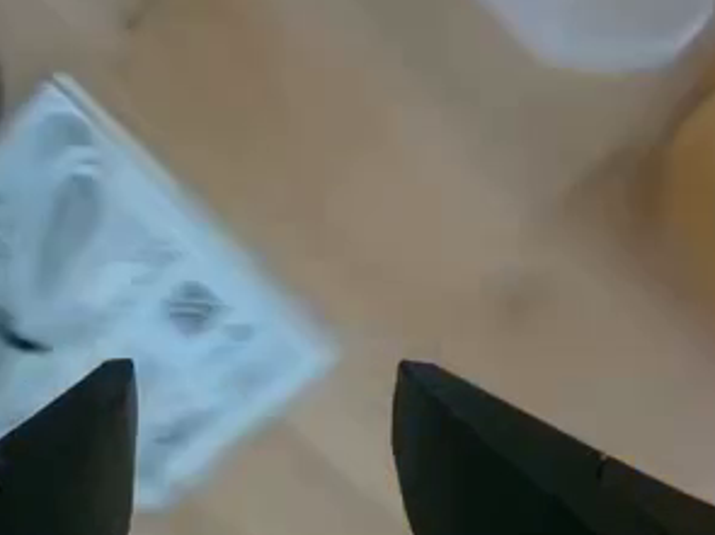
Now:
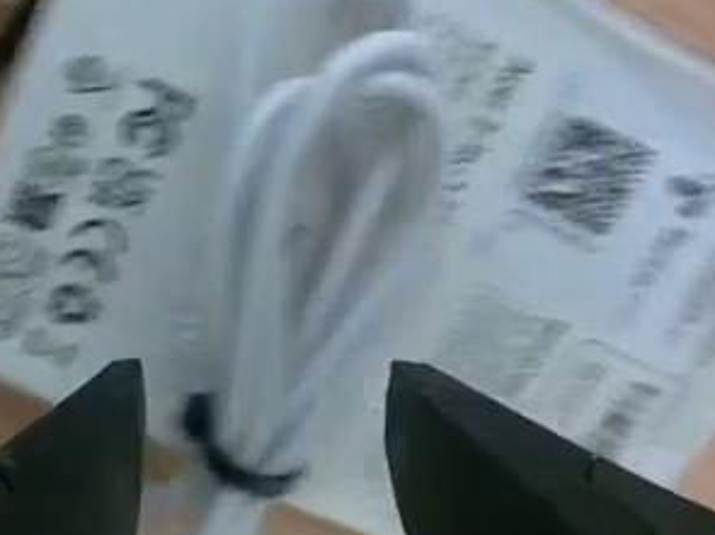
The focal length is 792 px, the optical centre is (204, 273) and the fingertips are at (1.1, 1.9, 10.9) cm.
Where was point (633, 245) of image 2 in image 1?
[206, 346]
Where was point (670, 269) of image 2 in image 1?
[221, 362]
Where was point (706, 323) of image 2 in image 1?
[235, 390]
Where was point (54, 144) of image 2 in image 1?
out of view
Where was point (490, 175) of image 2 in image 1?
[150, 296]
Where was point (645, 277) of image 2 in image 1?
[208, 361]
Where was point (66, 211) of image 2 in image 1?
out of view
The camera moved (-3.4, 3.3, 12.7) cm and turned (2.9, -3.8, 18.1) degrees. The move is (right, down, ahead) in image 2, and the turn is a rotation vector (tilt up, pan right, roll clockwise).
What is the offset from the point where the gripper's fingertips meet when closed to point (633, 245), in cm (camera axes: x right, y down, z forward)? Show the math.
Same point in image 1: (206, 346)
Lens distortion: small
With the camera's turn undone = (206, 346) rotated by (-2.9, 3.8, -18.1) degrees = (287, 374)
Shift in x = 287 - 633 = -346 px
Pixels from centre = 287 - 204 = 83 px
Depth = (focal length * move right - pixels from centre * move ahead) / shift = (792 * (-3.4) - 83 * 12.7) / (-346) = (-2692.8 - 1054.1) / (-346) = -3746.9 / (-346) = 10.8 cm
Right of the camera = (x - centre x) * depth / focal length = (633 - 204) * 10.8 / 792 = 5.9 cm
Down from the camera = (y - centre y) * depth / focal length = (245 - 273) * 10.8 / 792 = -0.4 cm
From the fingertips = (right, down, depth) - fingertips = (5.9, -0.4, 10.8) - (1.1, 1.9, 10.9) = (4.8, -2.3, -0.1) cm
Between the fingers? no
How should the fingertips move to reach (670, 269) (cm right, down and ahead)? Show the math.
Same point in image 1: (221, 362)
Lens distortion: small
With the camera's turn undone = (221, 362) rotated by (-2.9, 3.8, -18.1) degrees = (307, 385)
Shift in x = 307 - 670 = -363 px
Pixels from centre = 307 - 204 = 103 px
Depth = (focal length * move right - pixels from centre * move ahead) / shift = (792 * (-3.4) - 103 * 12.7) / (-363) = (-2692.8 - 1308.1) / (-363) = -4000.9 / (-363) = 11.0 cm
Right of the camera = (x - centre x) * depth / focal length = (670 - 204) * 11.0 / 792 = 6.5 cm
Down from the camera = (y - centre y) * depth / focal length = (269 - 273) * 11.0 / 792 = -0.1 cm
From the fingertips = (right, down, depth) - fingertips = (6.5, -0.1, 11.0) - (1.1, 1.9, 10.9) = (5.4, -2.0, 0.1) cm
Between the fingers? no
